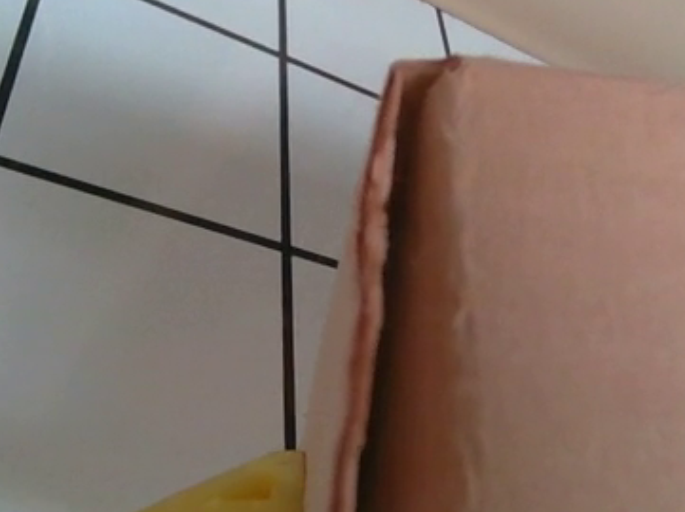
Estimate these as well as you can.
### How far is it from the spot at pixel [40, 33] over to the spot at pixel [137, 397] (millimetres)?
132 mm

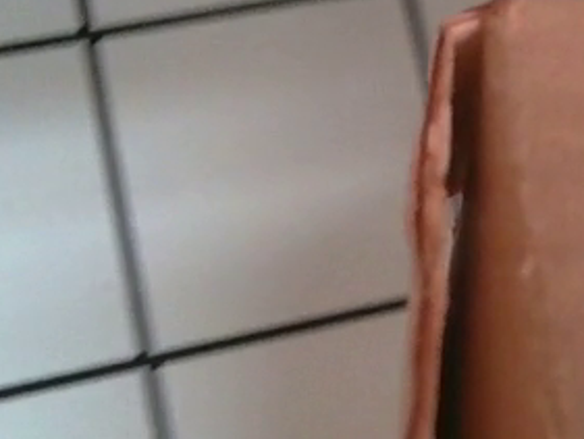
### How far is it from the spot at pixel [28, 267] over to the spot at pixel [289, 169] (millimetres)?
81 mm

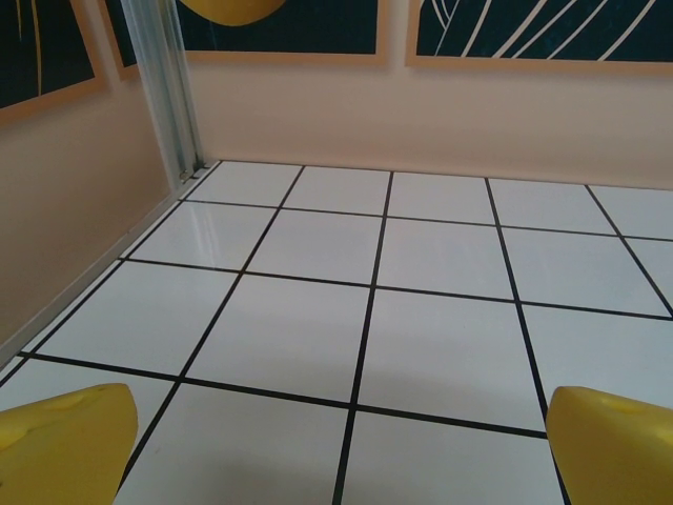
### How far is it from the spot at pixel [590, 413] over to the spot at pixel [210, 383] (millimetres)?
199 mm

